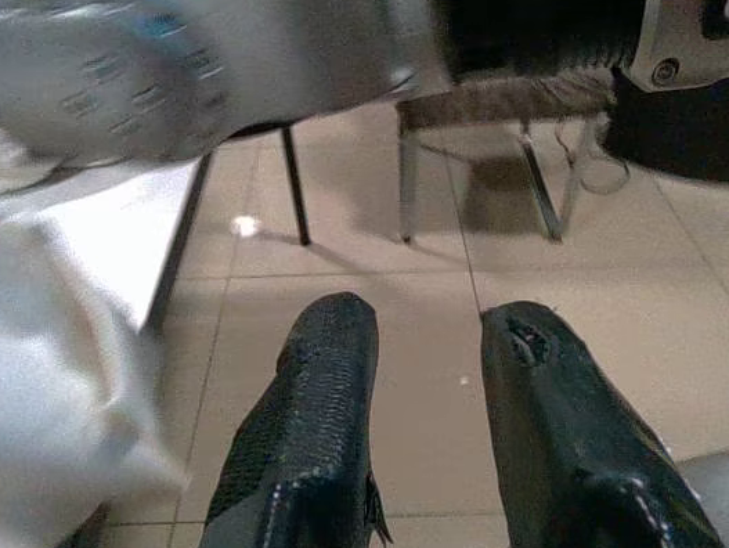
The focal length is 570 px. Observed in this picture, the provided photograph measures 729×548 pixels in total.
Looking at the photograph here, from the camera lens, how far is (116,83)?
0.128 meters

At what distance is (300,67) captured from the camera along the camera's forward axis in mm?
131

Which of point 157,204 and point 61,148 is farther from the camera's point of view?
point 157,204

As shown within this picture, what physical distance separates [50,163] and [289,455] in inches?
4.55

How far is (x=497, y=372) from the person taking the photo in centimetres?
8.6

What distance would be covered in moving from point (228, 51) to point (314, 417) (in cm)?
9.5

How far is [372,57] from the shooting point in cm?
13.0

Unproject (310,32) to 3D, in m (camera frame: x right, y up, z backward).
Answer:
(-0.012, 0.054, -0.127)

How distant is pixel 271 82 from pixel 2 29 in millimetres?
57

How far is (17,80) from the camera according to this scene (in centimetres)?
12.8

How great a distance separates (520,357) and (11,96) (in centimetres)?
12.7

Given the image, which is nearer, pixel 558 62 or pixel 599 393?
pixel 599 393

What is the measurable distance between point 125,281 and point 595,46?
8.67 inches

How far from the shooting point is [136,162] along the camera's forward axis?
0.140 m

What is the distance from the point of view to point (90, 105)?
13.1 cm

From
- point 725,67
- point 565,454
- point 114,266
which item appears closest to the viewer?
point 565,454

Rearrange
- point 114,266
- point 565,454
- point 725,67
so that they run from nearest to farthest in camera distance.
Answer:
point 565,454 < point 725,67 < point 114,266

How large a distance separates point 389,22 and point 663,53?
0.191 ft

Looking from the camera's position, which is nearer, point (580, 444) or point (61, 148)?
point (580, 444)

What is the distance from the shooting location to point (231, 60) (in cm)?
12.9

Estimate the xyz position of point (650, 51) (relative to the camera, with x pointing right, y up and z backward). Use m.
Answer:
(0.060, 0.046, -0.115)

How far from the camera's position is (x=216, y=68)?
12.9cm

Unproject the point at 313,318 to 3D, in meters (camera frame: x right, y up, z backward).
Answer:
(-0.008, -0.007, -0.087)
